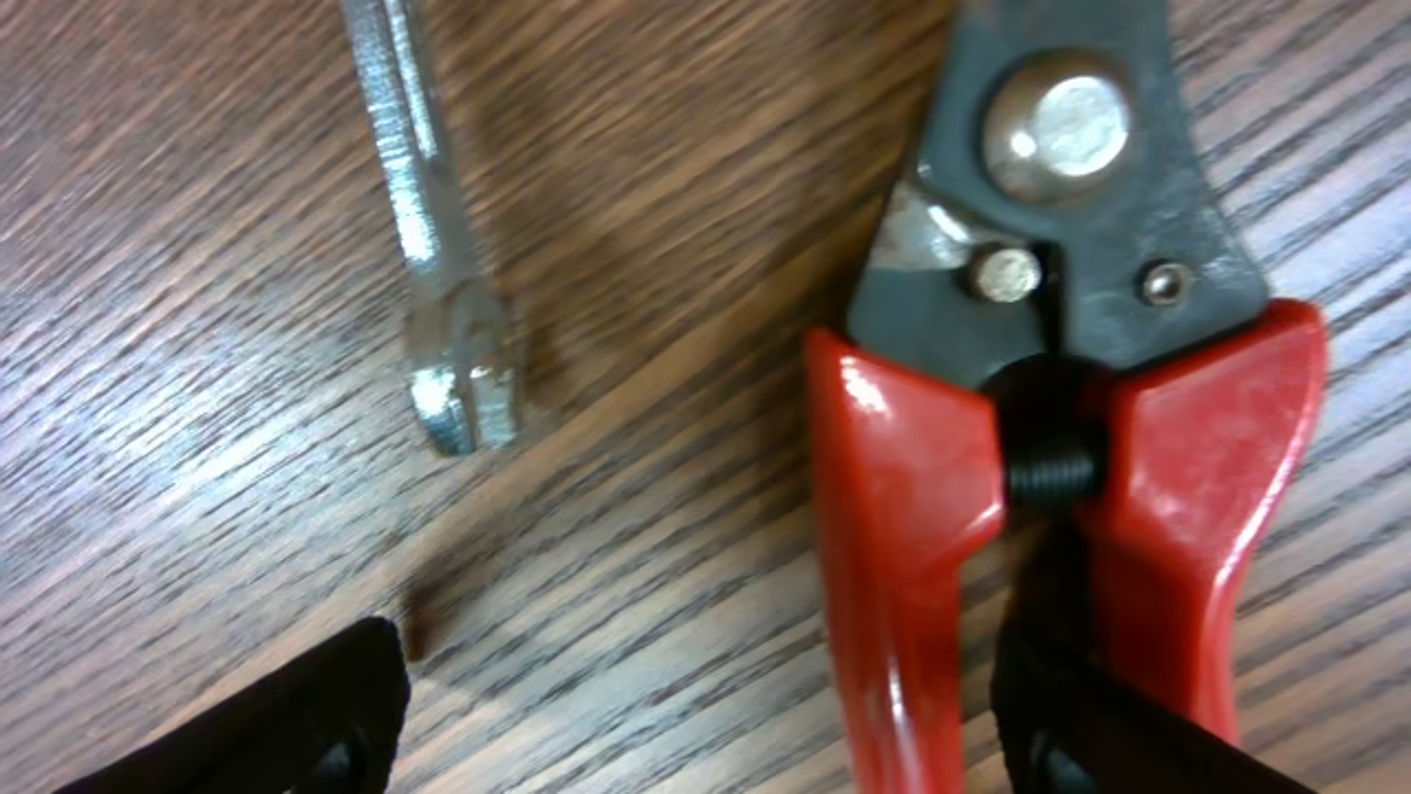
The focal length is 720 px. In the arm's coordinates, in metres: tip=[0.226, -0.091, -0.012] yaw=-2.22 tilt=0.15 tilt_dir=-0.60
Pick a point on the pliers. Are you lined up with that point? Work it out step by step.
Pliers: at (1065, 378)
Spot straight below the gripper: (697, 641)
Gap right in the image ≈ 0.042 m
Gap up in the image ≈ 0.039 m
Image right, in the arm's axes = (cos(yaw), sin(yaw)) = (cos(-2.22), sin(-2.22)) = (-0.605, -0.797)
Image up, in the arm's axes = (-sin(yaw), cos(yaw)) = (0.797, -0.605)
Move = gap right × image right + gap up × image up = 0.042 × (-0.605, -0.797) + 0.039 × (0.797, -0.605) = (0.006, -0.057) m
New position = tip + move = (0.226, -0.091) + (0.006, -0.057) = (0.232, -0.148) m
Distance to move = √(0.006² + (-0.057)²) = 0.057 m
Lined up (within 0.02 m)? 0.057 ≥ 0.02, so no
